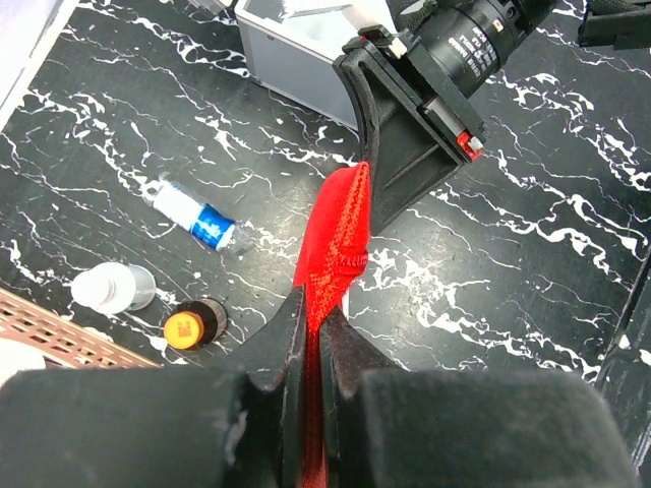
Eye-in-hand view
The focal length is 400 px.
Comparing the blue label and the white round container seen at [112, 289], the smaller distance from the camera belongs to the white round container.
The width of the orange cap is 0.03 m.
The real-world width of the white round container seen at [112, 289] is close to 0.04 m.
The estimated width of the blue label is 0.03 m.
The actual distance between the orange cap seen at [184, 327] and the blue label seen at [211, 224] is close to 0.12 m.
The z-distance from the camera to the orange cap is 0.32 m.
